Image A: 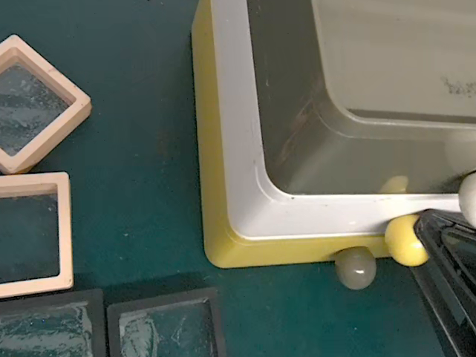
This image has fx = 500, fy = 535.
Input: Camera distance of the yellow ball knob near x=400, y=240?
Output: Approximately 26.5 cm.
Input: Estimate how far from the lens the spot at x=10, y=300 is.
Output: Approximately 31.4 cm.
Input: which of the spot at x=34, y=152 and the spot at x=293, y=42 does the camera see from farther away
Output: The spot at x=34, y=152.
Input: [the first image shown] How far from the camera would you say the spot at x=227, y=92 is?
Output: Approximately 29.1 cm.
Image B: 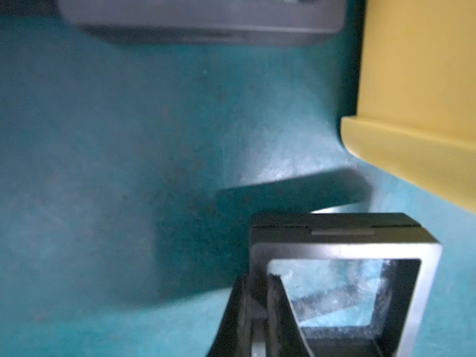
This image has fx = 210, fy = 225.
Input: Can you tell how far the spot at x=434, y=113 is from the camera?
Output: Approximately 4.6 cm.
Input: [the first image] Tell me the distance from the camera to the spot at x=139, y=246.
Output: Approximately 34.5 cm.
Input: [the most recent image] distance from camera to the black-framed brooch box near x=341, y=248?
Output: Approximately 7.4 cm.
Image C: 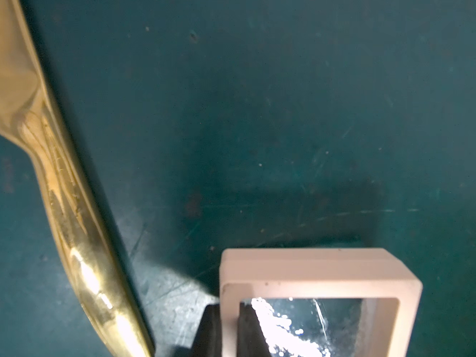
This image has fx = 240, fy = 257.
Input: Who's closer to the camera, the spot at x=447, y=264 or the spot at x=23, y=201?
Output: The spot at x=23, y=201.
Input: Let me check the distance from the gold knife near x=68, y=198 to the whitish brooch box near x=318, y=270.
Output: Approximately 8.8 cm.
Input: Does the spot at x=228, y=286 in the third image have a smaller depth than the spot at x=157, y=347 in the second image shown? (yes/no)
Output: Yes.
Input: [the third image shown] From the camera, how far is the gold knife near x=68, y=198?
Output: Approximately 8.1 cm.
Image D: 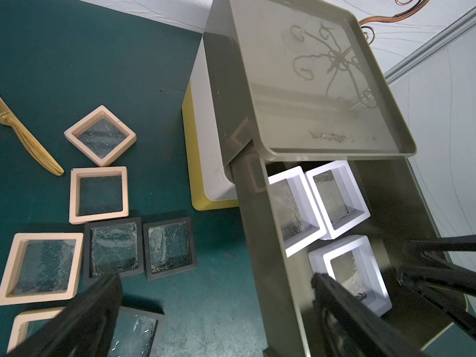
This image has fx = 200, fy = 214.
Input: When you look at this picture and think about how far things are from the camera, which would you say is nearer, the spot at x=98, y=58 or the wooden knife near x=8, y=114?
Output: The wooden knife near x=8, y=114.
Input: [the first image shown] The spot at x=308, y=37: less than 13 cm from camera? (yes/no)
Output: No.
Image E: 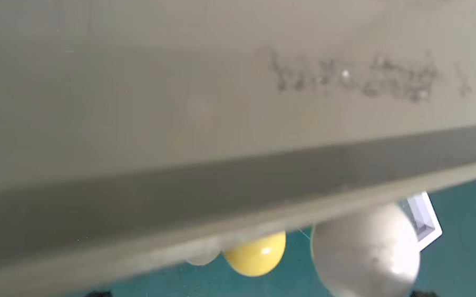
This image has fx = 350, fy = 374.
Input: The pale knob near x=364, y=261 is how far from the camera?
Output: Approximately 8.9 cm.
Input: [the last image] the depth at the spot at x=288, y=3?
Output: Approximately 6.7 cm.
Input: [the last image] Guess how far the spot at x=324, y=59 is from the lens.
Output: Approximately 6.7 cm.
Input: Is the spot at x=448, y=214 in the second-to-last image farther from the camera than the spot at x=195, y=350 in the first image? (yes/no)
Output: Yes.
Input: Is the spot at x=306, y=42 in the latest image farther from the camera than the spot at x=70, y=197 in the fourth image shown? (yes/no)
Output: No.
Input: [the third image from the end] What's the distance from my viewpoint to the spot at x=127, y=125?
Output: Approximately 8.2 cm.
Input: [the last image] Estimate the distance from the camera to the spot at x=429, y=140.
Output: Approximately 7.2 cm.
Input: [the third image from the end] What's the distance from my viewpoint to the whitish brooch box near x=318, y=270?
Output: Approximately 8.2 cm.
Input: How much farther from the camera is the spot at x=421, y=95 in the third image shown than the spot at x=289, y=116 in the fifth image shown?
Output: 3.4 cm.
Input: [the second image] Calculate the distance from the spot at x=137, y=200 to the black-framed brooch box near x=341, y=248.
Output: Approximately 7.6 cm.
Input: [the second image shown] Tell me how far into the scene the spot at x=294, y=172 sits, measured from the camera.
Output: Approximately 8.6 cm.
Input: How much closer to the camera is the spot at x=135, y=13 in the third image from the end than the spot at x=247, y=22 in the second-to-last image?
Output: 11.2 cm.
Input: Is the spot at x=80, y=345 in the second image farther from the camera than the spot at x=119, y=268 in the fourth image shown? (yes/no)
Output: No.
